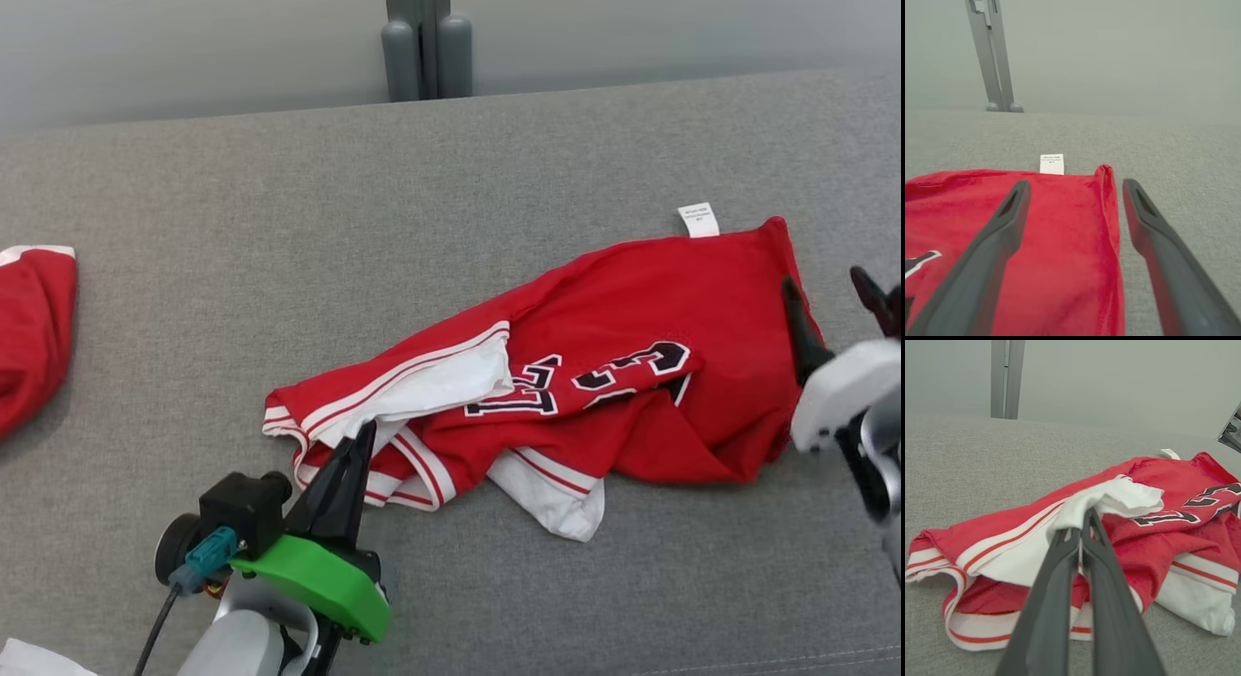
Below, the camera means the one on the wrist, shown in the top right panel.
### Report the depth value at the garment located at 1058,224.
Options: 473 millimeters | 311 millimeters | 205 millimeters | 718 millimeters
205 millimeters

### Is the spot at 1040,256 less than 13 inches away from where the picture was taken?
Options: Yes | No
Yes

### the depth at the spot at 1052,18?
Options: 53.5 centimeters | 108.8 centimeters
53.5 centimeters

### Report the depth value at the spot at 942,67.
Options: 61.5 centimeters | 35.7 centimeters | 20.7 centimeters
61.5 centimeters

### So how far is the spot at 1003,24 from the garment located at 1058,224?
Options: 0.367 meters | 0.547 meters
0.547 meters

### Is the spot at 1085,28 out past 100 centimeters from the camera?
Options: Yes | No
No

